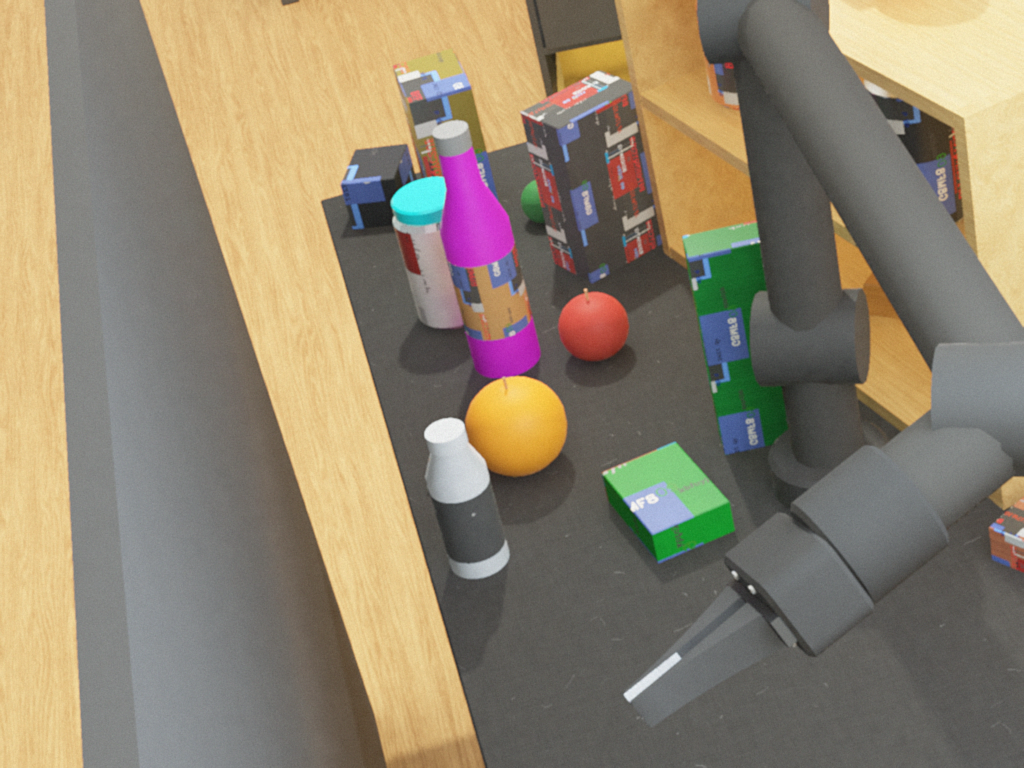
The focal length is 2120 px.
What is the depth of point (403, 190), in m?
1.912
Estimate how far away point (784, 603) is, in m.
1.055
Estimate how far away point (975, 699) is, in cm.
141.6
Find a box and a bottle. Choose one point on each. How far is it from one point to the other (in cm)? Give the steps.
Box: at (592, 176), depth ≈ 191.1 cm
Bottle: at (464, 502), depth ≈ 159.3 cm
Difference across the image ≈ 29.6 cm
Depth difference = 191.1 - 159.3 = 31.8 cm
Distance = √(difference across the image² + depth difference²) = √(29.6² + 31.8²) = 43.4 cm
